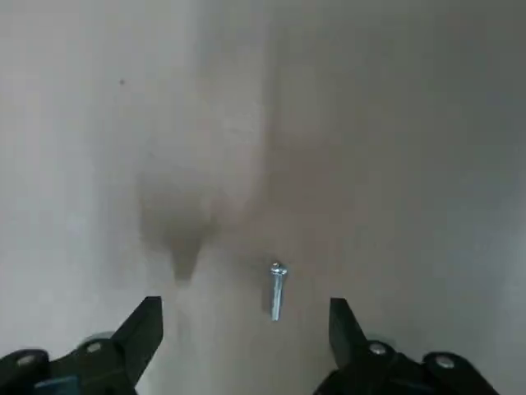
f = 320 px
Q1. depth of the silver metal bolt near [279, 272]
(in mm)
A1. 169 mm

